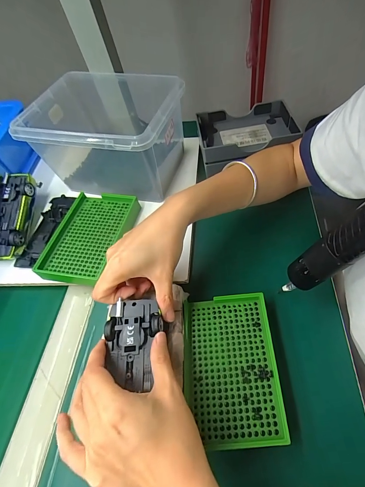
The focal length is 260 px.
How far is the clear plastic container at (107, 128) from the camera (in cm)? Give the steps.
Opposite edges: (10, 133), (183, 135)
True size ~ 27.1 cm
Size in pixels = sqrt((183 - 10)**2 + (135 - 133)**2) = 173 px
Depth = focal length * true size / size in pixels = 260 * 27.1 / 173 = 40.7 cm
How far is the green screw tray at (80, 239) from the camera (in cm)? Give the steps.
Opposite edges: (116, 194), (59, 282)
True size ~ 14.6 cm
Size in pixels = sqrt((116 - 59)**2 + (282 - 194)**2) = 105 px
Depth = focal length * true size / size in pixels = 260 * 14.6 / 105 = 36.2 cm
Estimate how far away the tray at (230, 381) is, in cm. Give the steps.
Opposite edges: (215, 297), (243, 448)
True size ~ 15.6 cm
Size in pixels = sqrt((243 - 215)**2 + (448 - 297)**2) = 154 px
Depth = focal length * true size / size in pixels = 260 * 15.6 / 154 = 26.3 cm
